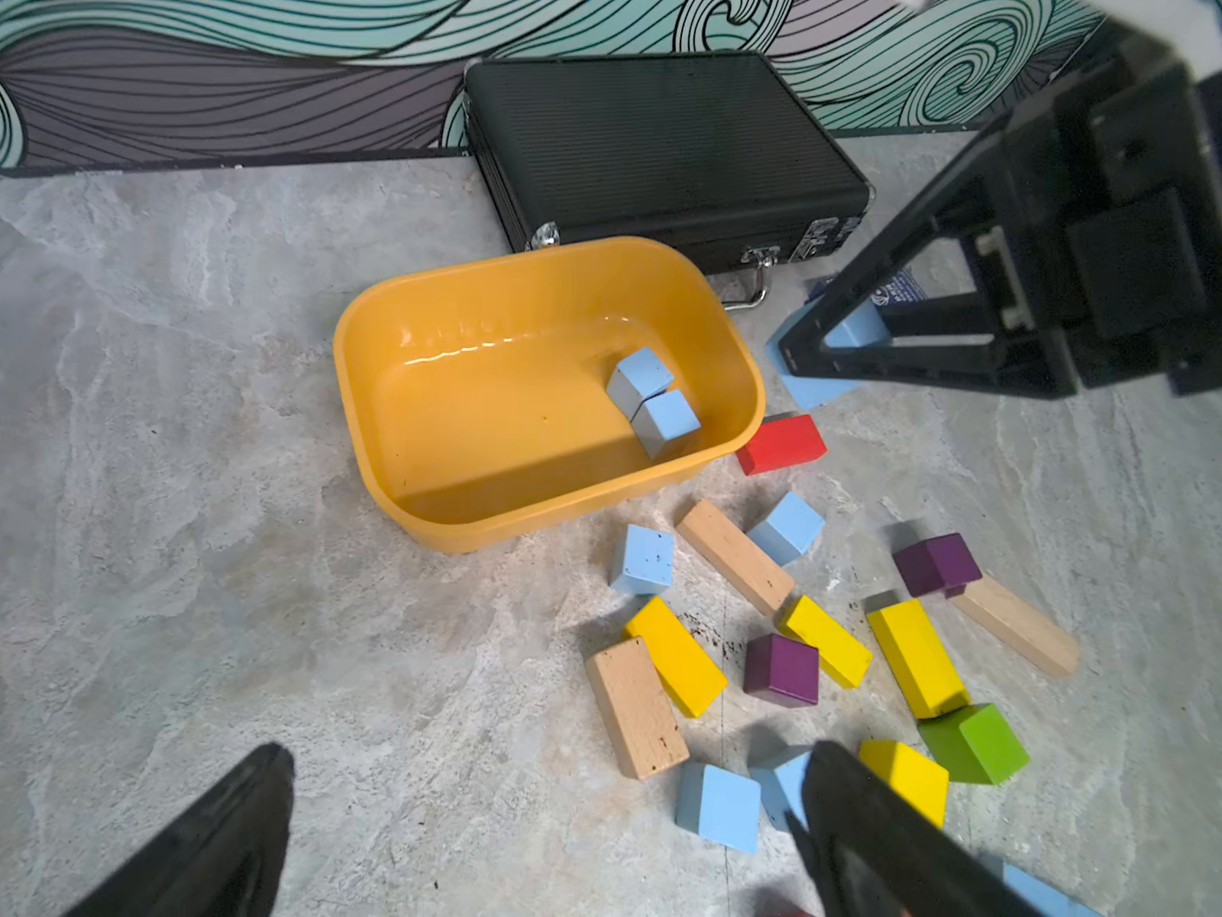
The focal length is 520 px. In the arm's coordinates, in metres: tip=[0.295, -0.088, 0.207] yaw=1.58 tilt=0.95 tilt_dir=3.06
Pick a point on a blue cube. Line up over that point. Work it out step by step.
Blue cube: at (716, 794)
Going straight down, the gripper lands at: (501, 755)
Gap right in the image ≈ 0.105 m
Gap up in the image ≈ -0.016 m
Image right, in the arm's axes = (cos(yaw), sin(yaw)) = (cos(1.58), sin(1.58)) = (-0.009, 1.000)
Image up, in the arm's axes = (-sin(yaw), cos(yaw)) = (-1.000, -0.009)
Move = gap right · image right + gap up · image up = 0.105 · (-0.009, 1.000) + (-0.016) · (-1.000, -0.009) = (0.015, 0.105) m
New position = tip + move = (0.295, -0.088) + (0.015, 0.105) = (0.310, 0.017) m
Length of the move = √(0.015² + 0.105²) = 0.106 m
Lined up already (within 0.02 m)? 0.106 ≥ 0.02, so no
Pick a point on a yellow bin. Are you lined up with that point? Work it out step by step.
Yellow bin: at (497, 447)
Going straight down, the gripper lands at: (501, 755)
Gap right in the image ≈ -0.009 m
Gap up in the image ≈ 0.171 m
Image right, in the arm's axes = (cos(yaw), sin(yaw)) = (cos(1.58), sin(1.58)) = (-0.009, 1.000)
Image up, in the arm's axes = (-sin(yaw), cos(yaw)) = (-1.000, -0.009)
Move = gap right · image right + gap up · image up = -0.009 · (-0.009, 1.000) + 0.171 · (-1.000, -0.009) = (-0.171, -0.011) m
New position = tip + move = (0.295, -0.088) + (-0.171, -0.011) = (0.124, -0.099) m
Length of the move = √((-0.171)² + (-0.011)²) = 0.171 m
Lined up (within 0.02 m)? 0.171 ≥ 0.02, so no
